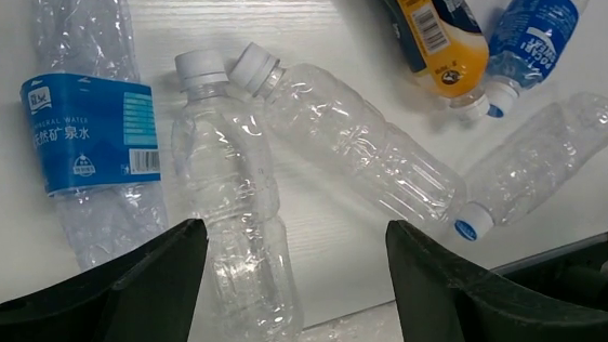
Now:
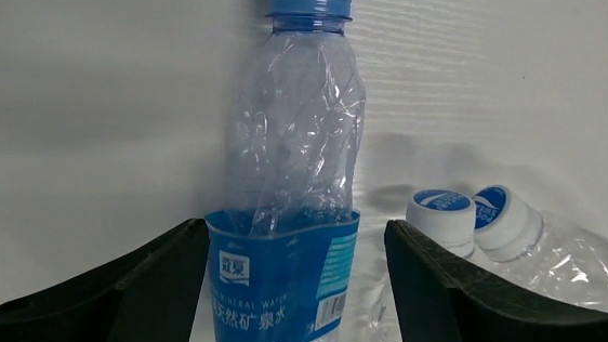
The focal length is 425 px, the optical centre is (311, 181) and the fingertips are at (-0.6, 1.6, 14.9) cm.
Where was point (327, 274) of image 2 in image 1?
[129, 124]
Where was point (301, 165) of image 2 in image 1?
[87, 43]
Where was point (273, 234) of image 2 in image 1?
[65, 70]
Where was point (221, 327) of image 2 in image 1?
[40, 152]
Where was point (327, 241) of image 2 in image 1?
[119, 93]
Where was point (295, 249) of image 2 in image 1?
[88, 87]
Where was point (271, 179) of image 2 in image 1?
[66, 54]
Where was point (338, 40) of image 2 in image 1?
out of view
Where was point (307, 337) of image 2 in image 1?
[124, 176]
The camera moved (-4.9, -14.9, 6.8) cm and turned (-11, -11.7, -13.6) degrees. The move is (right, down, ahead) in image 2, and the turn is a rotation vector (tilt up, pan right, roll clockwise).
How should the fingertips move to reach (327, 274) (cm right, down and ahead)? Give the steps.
Same point in image 1: (129, 124)
Lens distortion: small
Without the rotation = (129, 124) rotated by (11, 11.7, 13.6) degrees = (245, 13)
Parallax in y = 13 − 274 = -261 px
Pixels from centre = 13 − 181 = -168 px
Depth = (focal length × move down − pixels from centre × move ahead) / parallax = (425 × (-14.9) − (-168) × 6.8) / (-261) = (-6332.5 − (-1142.4)) / (-261) = -5190.1 / (-261) = 19.9 cm
Right of the camera = (x − centre x) × depth / focal length = (327 − 311) × 19.9 / 425 = 0.7 cm
Down from the camera = (y − centre y) × depth / focal length = (274 − 181) × 19.9 / 425 = 4.4 cm
Offset = (right, down, depth) − fingertips = (0.7, 4.4, 19.9) − (-0.6, 1.6, 14.9) = (1.3, 2.8, 5.0) cm
Between the fingers? no
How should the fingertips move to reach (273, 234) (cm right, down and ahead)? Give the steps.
Same point in image 1: (65, 70)
Lens distortion: small
Without the rotation = (65, 70) rotated by (11, 11.7, 13.6) degrees = (196, -54)
Parallax in y = -54 − 234 = -288 px
Pixels from centre = -54 − 181 = -235 px
Depth = (focal length × move down − pixels from centre × move ahead) / parallax = (425 × (-14.9) − (-235) × 6.8) / (-288) = (-6332.5 − (-1598)) / (-288) = -4734.5 / (-288) = 16.4 cm
Right of the camera = (x − centre x) × depth / focal length = (273 − 311) × 16.4 / 425 = -1.5 cm
Down from the camera = (y − centre y) × depth / focal length = (234 − 181) × 16.4 / 425 = 2.0 cm
Offset = (right, down, depth) − fingertips = (-1.5, 2.0, 16.4) − (-0.6, 1.6, 14.9) = (-0.9, 0.4, 1.5) cm
Between the fingers? maybe
